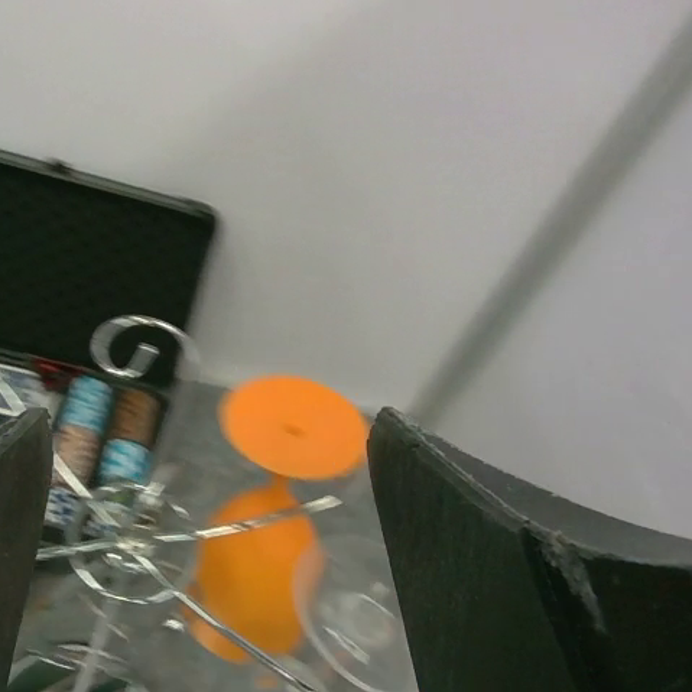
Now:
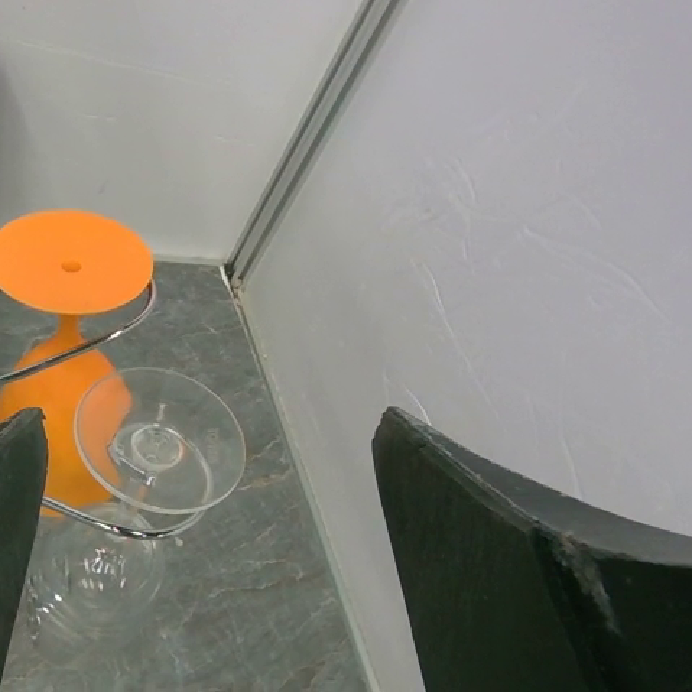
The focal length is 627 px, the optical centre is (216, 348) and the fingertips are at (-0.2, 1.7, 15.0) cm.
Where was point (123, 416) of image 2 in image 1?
[322, 575]
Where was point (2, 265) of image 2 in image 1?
[236, 422]
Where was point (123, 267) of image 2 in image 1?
[341, 438]
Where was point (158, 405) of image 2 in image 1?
[370, 579]
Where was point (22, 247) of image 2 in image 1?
[255, 408]
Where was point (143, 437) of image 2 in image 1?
[352, 606]
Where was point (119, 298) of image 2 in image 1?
[335, 467]
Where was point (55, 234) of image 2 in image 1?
[282, 399]
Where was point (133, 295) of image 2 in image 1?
[348, 466]
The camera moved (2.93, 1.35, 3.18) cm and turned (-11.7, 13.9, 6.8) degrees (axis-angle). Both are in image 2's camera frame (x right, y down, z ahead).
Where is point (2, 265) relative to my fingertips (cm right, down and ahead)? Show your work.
In image 1: (236, 422)
Lens distortion: small
Without the rotation = (236, 422) rotated by (11.7, -13.9, -6.8) degrees = (83, 300)
Shift in x = 83 − 2 = 81 px
Pixels from centre = 83 − 216 = -133 px
Depth = (focal length × move right − pixels from centre × move ahead) ÷ shift = (627 × 2.93 − (-133) × 3.18) ÷ 81 = (1837.11 − (-422.94)) ÷ 81 = 2260.05 ÷ 81 = 27.9 cm
Right of the camera = (x − centre x) × depth ÷ focal length = (2 − 216) × 27.9 ÷ 627 = -9.5 cm
Down from the camera = (y − centre y) × depth ÷ focal length = (265 − 348) × 27.9 ÷ 627 = -3.7 cm
Offset = (right, down, depth) − fingertips = (-9.5, -3.7, 27.9) − (-0.2, 1.7, 15.0) = (-9.3, -5.4, 12.9) cm
Between the fingers? no
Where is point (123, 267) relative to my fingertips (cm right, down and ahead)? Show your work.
In image 1: (341, 438)
Lens distortion: small
Without the rotation = (341, 438) rotated by (11.7, -13.9, -6.8) degrees = (189, 302)
Shift in x = 189 − 123 = 66 px
Pixels from centre = 189 − 216 = -27 px
Depth = (focal length × move right − pixels from centre × move ahead) ÷ shift = (627 × 2.93 − (-27) × 3.18) ÷ 66 = (1837.11 − (-85.86)) ÷ 66 = 1922.97 ÷ 66 = 29.1 cm
Right of the camera = (x − centre x) × depth ÷ focal length = (123 − 216) × 29.1 ÷ 627 = -4.3 cm
Down from the camera = (y − centre y) × depth ÷ focal length = (267 − 348) × 29.1 ÷ 627 = -3.8 cm
Offset = (right, down, depth) − fingertips = (-4.3, -3.8, 29.1) − (-0.2, 1.7, 15.0) = (-4.1, -5.5, 14.1) cm
Between the fingers? no
